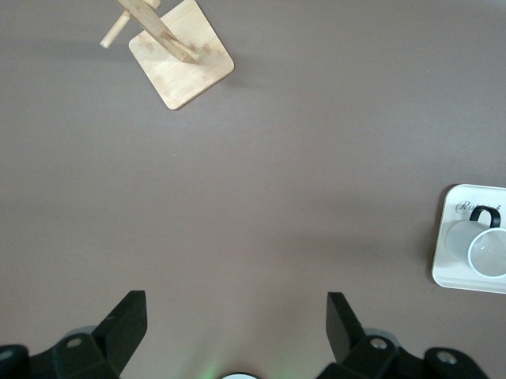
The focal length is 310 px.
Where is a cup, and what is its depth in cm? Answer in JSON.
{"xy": [484, 256], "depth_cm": 62.2}
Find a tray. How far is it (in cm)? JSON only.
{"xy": [451, 274], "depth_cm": 63.7}
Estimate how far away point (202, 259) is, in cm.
67.1
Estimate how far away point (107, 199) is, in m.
0.665
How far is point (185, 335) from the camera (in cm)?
69.9
